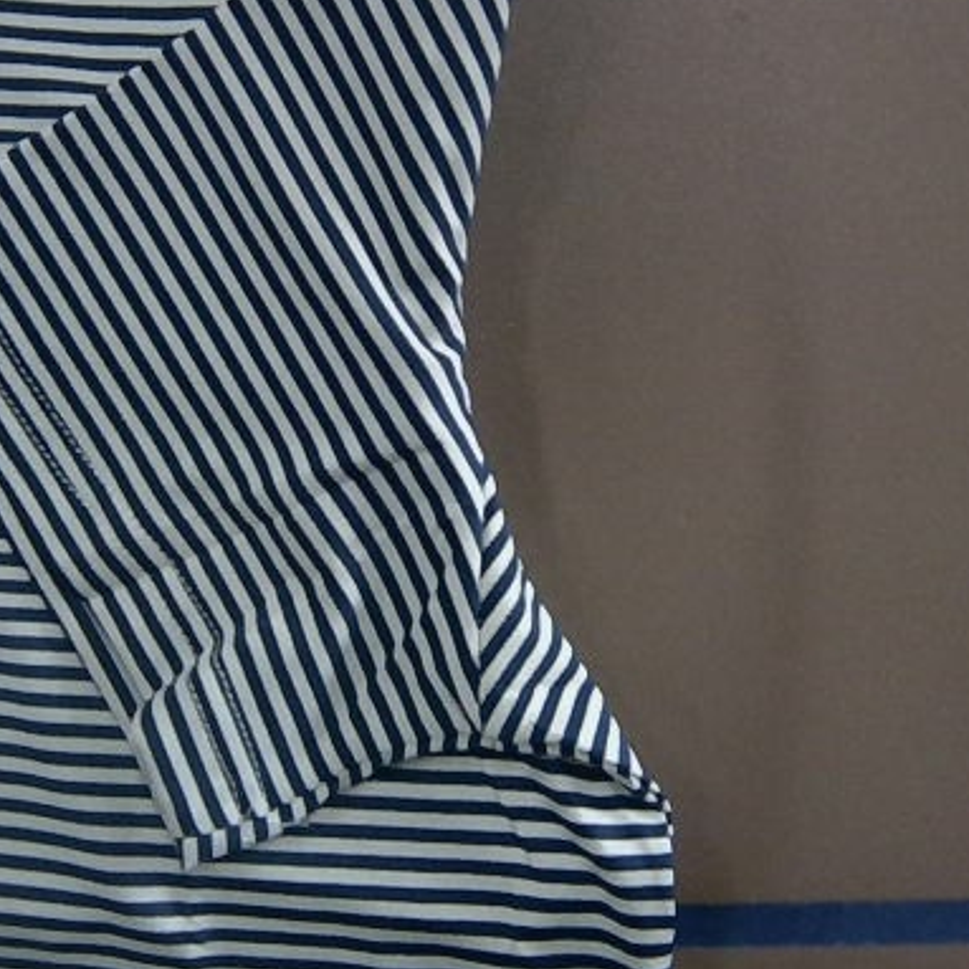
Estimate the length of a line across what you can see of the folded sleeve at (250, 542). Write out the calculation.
True size ≈ 18.3 cm
Edge pixels: (189, 31), (285, 832)
Apparent size = √((285 − 189)² + (832 − 31)²) = 807 px
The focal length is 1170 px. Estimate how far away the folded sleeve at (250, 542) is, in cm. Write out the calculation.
Depth = focal length × true size / apparent size = 1170 × 18.3 / 807 = 26.5 cm
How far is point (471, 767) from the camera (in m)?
0.256
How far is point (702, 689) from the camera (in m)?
0.261
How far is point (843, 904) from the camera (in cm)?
25.7
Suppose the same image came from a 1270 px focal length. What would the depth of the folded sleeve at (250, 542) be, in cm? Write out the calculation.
Depth = focal length × true size / apparent size = 1270 × 18.3 / 807 = 28.8 cm
